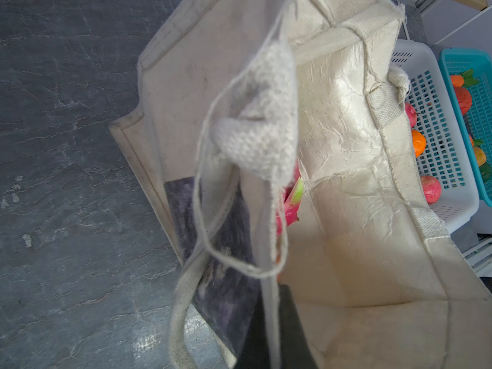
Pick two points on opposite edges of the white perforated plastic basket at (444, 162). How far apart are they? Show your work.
Physical size ≈ 35.7 cm
Edge pixels: (406, 40), (461, 225)
Apparent size = √((461 - 406)² + (225 - 40)²) = 193 px
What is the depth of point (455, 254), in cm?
21.6
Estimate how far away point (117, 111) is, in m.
0.291
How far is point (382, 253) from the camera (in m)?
0.258
